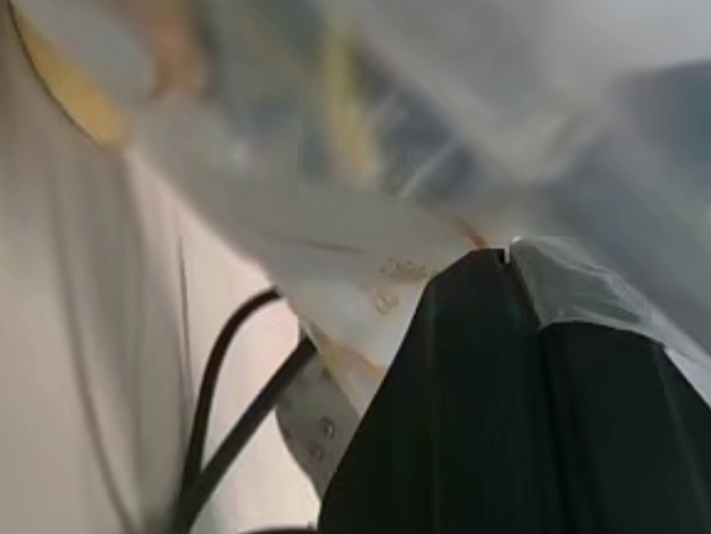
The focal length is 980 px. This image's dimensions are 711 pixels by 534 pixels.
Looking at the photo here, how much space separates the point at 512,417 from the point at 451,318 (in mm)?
12

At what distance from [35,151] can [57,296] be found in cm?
3.5

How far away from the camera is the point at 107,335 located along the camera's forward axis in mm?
267

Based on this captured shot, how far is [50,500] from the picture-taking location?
0.23m

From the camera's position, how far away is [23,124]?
22.5 cm

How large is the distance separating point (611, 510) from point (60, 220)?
0.20 meters

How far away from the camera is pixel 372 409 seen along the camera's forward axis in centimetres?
7.7

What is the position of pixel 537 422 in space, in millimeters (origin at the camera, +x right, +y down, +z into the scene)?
(13, 11, 70)

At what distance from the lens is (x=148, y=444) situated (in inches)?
11.53

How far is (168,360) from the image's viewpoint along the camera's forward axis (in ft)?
1.04

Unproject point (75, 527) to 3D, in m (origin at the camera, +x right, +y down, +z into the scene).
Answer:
(-0.066, 0.062, 0.238)

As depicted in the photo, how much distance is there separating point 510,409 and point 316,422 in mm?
196

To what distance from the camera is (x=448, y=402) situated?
0.07 meters

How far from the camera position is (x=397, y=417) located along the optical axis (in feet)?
0.24

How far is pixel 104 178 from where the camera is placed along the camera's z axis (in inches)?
10.80

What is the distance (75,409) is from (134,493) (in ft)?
0.14

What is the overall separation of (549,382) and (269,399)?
224 mm

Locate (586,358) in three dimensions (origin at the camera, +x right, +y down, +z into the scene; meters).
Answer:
(0.017, 0.007, 0.072)
